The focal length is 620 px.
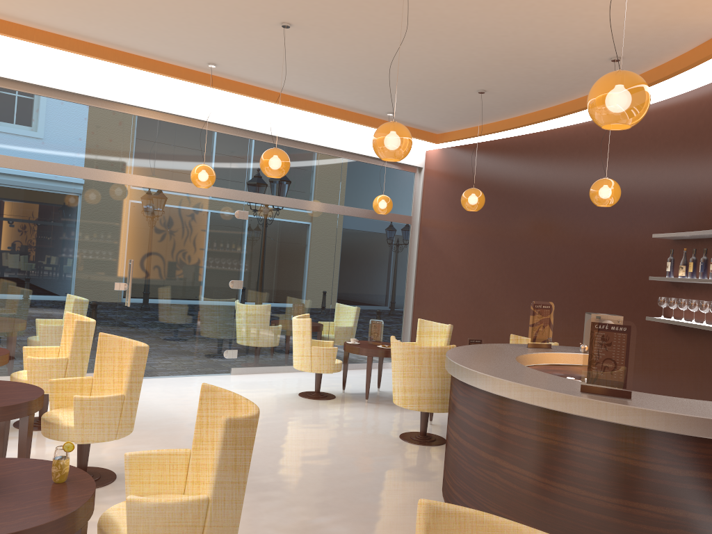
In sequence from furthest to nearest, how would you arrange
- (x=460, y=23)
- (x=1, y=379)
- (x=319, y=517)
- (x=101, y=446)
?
(x=1, y=379)
(x=460, y=23)
(x=101, y=446)
(x=319, y=517)

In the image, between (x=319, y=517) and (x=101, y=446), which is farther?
(x=101, y=446)

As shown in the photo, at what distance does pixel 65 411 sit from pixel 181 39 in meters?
4.15

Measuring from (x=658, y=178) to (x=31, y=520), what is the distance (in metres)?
6.70

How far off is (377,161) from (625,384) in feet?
24.2

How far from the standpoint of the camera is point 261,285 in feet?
29.8

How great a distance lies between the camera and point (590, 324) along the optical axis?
340 cm

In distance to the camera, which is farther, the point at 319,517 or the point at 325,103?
the point at 325,103

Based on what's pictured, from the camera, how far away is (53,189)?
7366 millimetres

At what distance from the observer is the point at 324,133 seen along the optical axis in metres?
9.48

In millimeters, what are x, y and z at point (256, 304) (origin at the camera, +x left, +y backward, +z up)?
(1461, -9030, -555)

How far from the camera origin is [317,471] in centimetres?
504

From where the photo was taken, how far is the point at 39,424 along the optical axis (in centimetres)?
565

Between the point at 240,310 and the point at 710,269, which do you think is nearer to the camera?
the point at 710,269

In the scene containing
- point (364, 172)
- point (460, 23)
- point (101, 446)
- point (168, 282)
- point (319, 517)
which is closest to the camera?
point (319, 517)

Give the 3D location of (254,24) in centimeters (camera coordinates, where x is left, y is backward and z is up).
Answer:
(101, -611, 240)

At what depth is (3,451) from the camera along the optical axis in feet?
14.3

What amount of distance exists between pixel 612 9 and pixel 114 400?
4.97 metres

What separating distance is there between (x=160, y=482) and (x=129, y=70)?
595cm

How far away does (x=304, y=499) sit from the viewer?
174 inches

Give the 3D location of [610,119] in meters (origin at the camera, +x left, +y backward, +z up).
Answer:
(-1.26, -3.06, 0.73)

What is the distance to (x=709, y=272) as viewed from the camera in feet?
19.5

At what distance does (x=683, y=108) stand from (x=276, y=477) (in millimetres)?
5532
